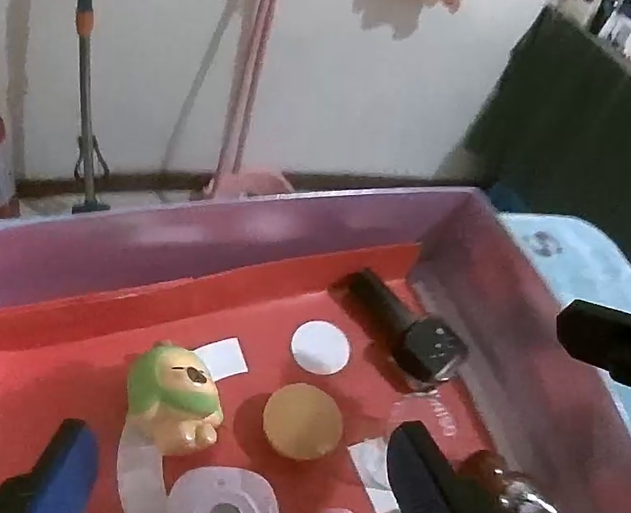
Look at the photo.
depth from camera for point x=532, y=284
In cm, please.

26.6

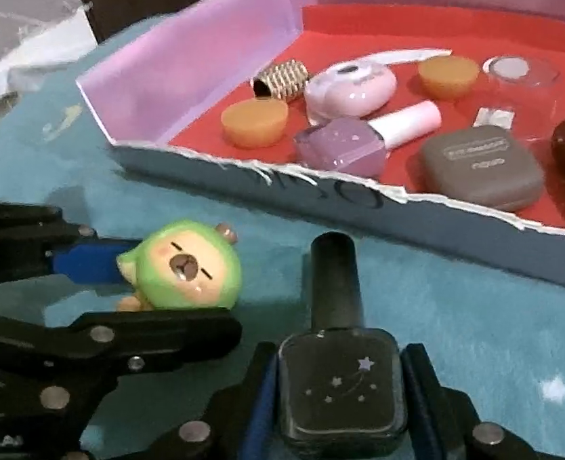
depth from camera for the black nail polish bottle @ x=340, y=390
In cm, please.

9.8

